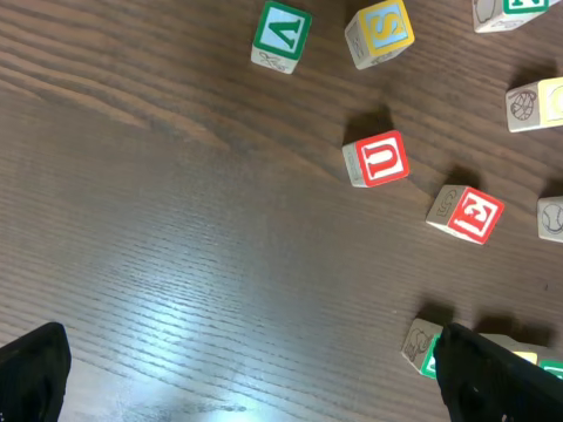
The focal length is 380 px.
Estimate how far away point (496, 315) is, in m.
0.284
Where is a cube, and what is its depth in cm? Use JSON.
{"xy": [278, 45], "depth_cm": 23.3}
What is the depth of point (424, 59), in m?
0.267
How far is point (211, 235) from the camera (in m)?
0.272
